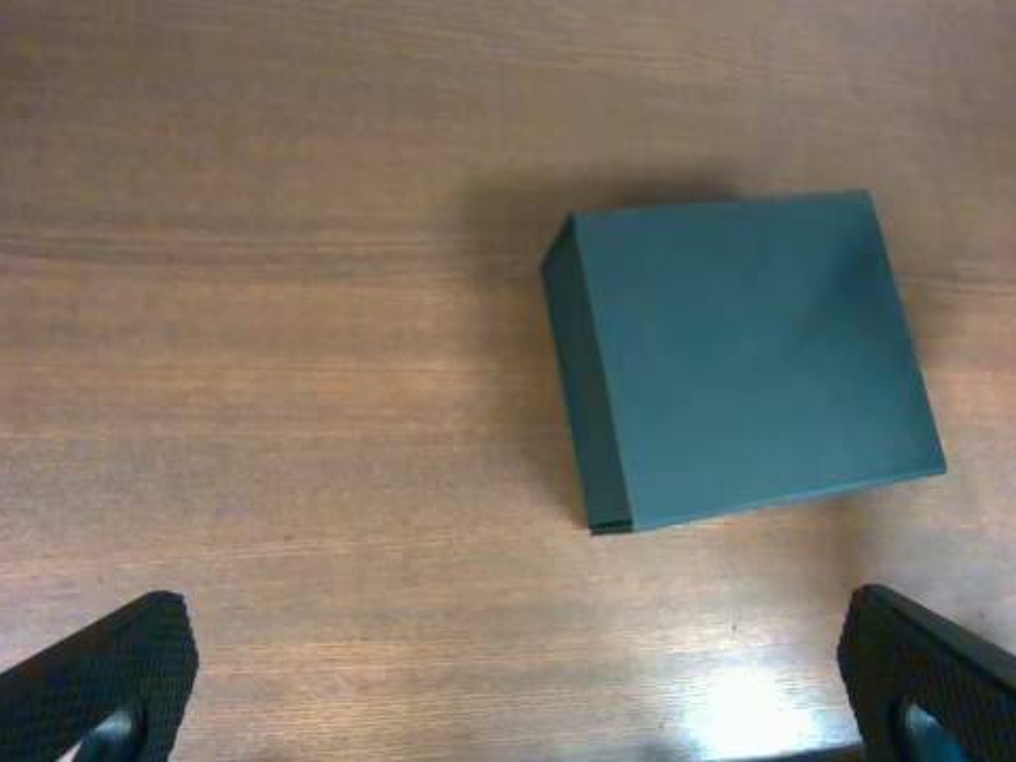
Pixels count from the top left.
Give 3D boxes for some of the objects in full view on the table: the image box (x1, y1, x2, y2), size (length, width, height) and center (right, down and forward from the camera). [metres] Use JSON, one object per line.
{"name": "dark teal box", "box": [542, 190, 946, 533], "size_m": [0.204, 0.179, 0.085], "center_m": [0.136, -0.011, 0.434]}

